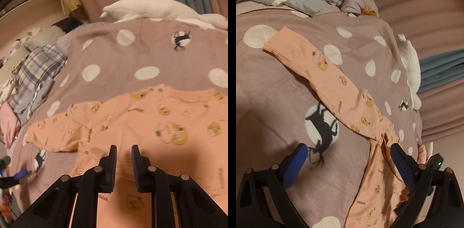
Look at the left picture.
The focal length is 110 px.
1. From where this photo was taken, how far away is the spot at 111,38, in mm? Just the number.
338
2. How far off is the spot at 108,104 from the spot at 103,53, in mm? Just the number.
248
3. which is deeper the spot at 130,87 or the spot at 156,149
spot at 130,87
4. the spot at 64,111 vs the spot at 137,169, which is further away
spot at 64,111
